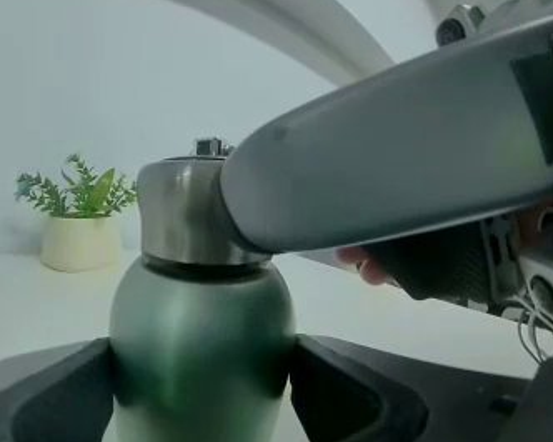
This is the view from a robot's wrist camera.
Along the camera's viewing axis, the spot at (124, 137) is 40 centimeters out.
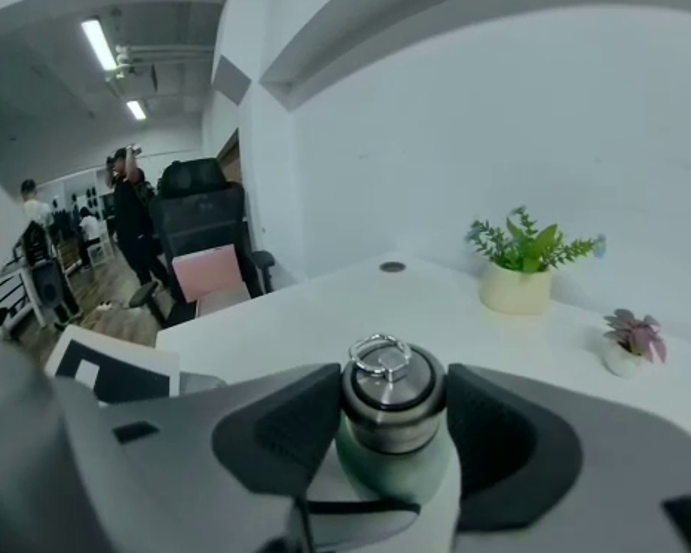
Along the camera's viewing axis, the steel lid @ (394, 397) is 9 centimeters out.
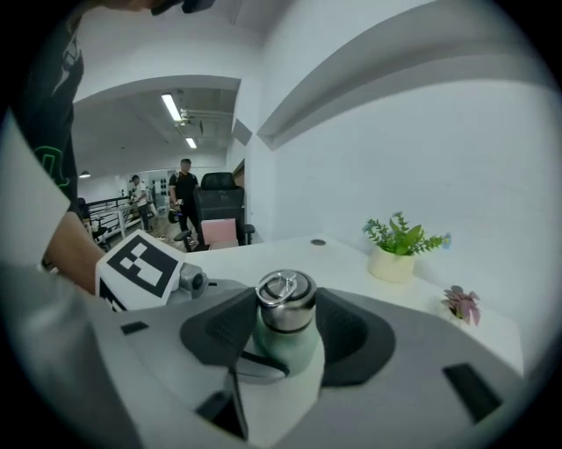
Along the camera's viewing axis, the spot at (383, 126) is 32 centimeters out.
